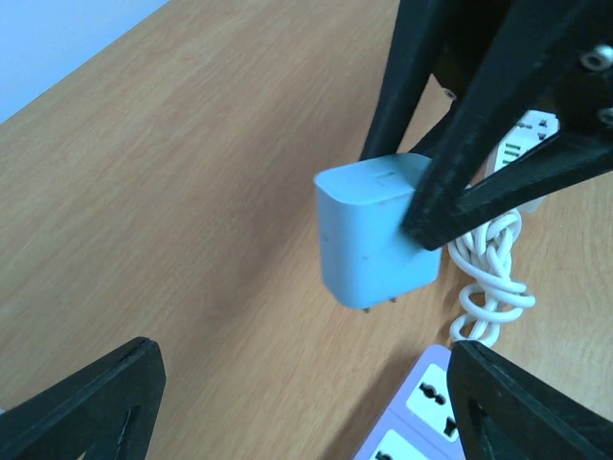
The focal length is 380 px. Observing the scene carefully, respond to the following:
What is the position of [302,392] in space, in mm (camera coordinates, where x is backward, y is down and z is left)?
(-266, 118, 1)

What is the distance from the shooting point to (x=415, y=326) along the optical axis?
0.288m

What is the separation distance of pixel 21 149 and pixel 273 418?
0.390 metres

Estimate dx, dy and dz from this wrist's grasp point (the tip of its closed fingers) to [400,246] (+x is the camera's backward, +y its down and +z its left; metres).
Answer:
(-0.022, -0.028, -0.030)

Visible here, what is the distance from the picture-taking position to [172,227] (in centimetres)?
34.5

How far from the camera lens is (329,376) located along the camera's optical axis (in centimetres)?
27.2

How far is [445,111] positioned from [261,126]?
8.02 inches

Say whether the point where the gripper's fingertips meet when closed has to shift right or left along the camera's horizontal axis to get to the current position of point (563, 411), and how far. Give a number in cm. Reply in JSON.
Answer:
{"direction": "right", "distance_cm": 4.0}

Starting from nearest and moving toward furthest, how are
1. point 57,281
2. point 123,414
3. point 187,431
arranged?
point 123,414
point 187,431
point 57,281

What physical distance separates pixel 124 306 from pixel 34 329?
0.073 meters

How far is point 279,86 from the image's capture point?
447mm

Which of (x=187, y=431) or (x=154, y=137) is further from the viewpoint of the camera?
(x=154, y=137)

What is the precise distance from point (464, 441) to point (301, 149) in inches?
13.15

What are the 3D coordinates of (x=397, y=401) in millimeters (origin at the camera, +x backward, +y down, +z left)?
(-234, 109, -59)

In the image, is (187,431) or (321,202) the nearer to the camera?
(321,202)

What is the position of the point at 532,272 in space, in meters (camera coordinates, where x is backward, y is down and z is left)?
(-0.308, 0.038, -0.189)

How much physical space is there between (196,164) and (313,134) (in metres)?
0.126

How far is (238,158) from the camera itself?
0.388 m

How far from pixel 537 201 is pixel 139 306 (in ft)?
1.159

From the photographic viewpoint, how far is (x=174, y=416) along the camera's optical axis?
0.261 meters

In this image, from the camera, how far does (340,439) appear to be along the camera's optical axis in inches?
9.84

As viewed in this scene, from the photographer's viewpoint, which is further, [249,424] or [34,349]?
[34,349]

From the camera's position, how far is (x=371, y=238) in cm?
11.2

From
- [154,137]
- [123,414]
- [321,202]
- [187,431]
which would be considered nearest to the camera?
[123,414]

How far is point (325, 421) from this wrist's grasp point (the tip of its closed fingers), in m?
0.190

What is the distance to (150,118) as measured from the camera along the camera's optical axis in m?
0.427

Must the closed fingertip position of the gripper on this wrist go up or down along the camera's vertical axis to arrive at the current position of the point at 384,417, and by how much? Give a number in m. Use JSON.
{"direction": "down", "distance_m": 0.083}
